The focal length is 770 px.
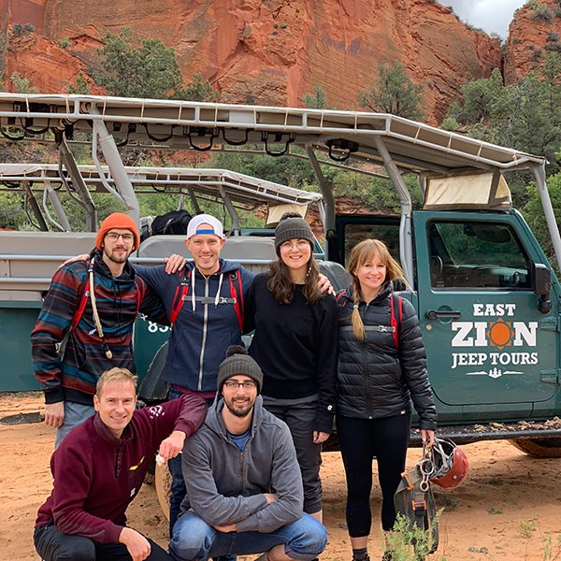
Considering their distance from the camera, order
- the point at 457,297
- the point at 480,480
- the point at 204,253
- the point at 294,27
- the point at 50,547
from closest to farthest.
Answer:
the point at 50,547
the point at 204,253
the point at 457,297
the point at 480,480
the point at 294,27

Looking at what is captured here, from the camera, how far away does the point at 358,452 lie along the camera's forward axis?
3.83 metres

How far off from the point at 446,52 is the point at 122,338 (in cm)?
5484

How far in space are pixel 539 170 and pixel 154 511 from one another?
3458 mm

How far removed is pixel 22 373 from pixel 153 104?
169 cm

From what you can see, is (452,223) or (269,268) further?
(452,223)

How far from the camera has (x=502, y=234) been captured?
198 inches

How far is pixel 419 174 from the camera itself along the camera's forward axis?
5922 mm

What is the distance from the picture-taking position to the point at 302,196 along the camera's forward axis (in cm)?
1161

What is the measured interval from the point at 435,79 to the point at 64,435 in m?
52.4

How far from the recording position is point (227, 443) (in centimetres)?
337

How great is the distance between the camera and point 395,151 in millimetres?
5445

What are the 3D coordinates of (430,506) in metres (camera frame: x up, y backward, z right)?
(-1.10, -3.77, 0.73)

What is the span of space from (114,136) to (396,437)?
2.57m

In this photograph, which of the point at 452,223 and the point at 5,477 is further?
the point at 5,477

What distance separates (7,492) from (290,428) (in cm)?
321

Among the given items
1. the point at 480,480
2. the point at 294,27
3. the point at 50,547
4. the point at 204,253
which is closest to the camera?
the point at 50,547

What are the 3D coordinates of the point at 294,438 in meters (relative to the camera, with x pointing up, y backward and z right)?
(-0.77, -3.73, 0.07)

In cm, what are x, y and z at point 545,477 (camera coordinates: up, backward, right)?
(-161, -632, 217)

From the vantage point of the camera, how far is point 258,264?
452 cm

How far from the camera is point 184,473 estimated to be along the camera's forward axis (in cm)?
335

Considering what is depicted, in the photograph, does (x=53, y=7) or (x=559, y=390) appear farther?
(x=53, y=7)

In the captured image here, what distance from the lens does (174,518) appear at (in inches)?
145
